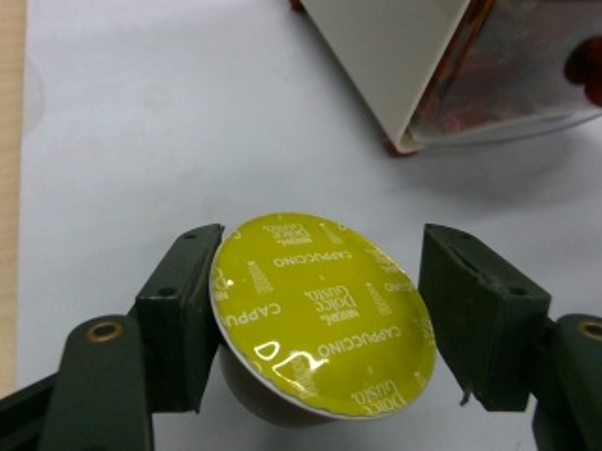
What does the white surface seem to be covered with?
It seems to be covered with white paper.

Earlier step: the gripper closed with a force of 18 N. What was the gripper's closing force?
18 N

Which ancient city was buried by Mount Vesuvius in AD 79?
Pompeii was buried by the eruption of Mount Vesuvius in AD 79.

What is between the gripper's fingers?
A Dolce Gusto cappuccino coffee pod is between the fingers.

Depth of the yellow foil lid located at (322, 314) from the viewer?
That's 2.9 inches.

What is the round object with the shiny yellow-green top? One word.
Capsule

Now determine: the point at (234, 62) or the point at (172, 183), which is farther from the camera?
The point at (234, 62), by depth.

